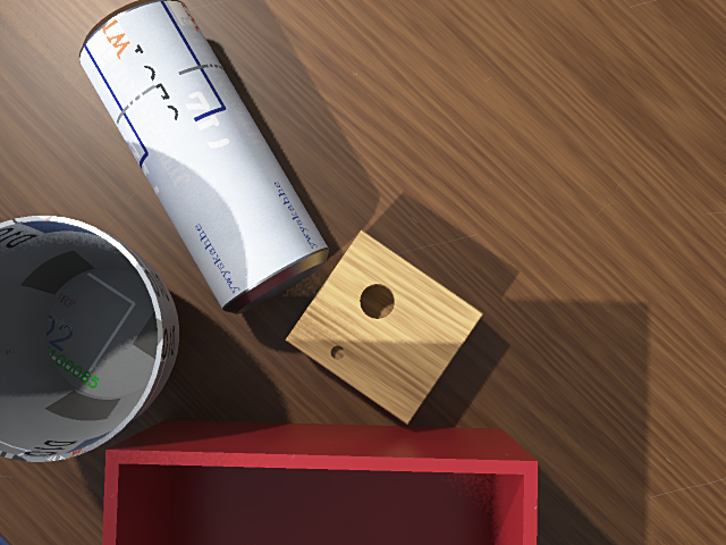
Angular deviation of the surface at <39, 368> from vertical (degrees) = 15
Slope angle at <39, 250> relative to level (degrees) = 81
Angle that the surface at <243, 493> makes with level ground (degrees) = 0
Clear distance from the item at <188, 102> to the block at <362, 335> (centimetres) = 0.5
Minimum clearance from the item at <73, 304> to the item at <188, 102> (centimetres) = 1.6
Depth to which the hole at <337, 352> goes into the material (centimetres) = 0.4
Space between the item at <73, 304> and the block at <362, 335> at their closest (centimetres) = 4.5
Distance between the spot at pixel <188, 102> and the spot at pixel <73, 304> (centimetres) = 11.2
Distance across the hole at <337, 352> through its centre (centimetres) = 0.6
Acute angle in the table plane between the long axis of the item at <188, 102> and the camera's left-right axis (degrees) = 60
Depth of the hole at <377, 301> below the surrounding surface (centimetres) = 1.7
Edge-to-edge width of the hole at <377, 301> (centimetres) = 1.5
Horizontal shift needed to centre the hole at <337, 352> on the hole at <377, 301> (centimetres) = 2.8
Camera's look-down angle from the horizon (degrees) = 87
